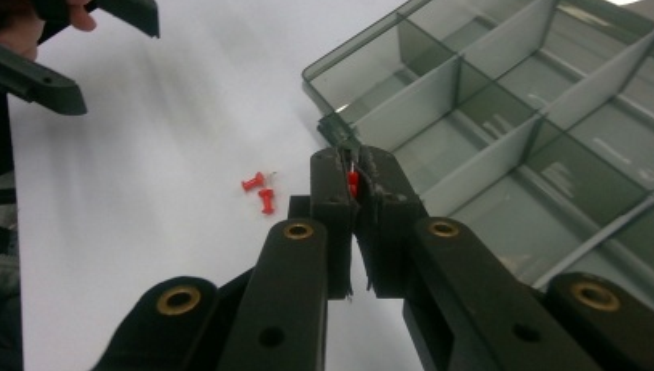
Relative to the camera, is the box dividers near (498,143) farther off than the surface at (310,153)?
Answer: no
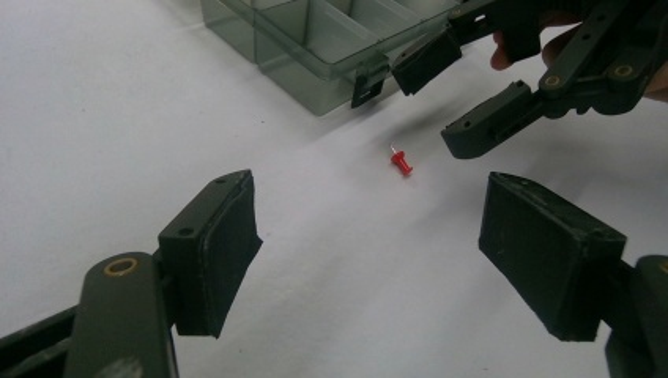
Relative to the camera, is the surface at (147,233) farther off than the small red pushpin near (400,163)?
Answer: no
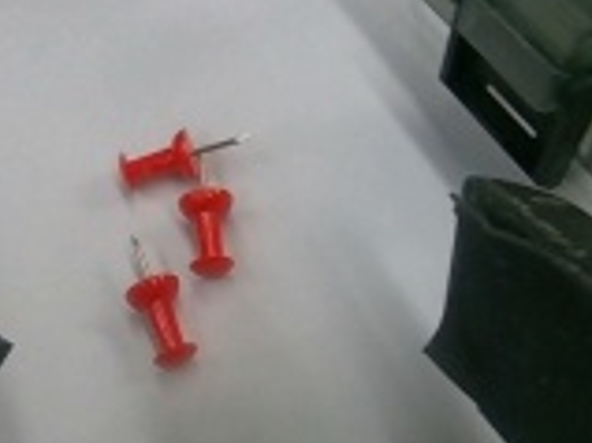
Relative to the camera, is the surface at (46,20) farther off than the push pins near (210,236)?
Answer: yes
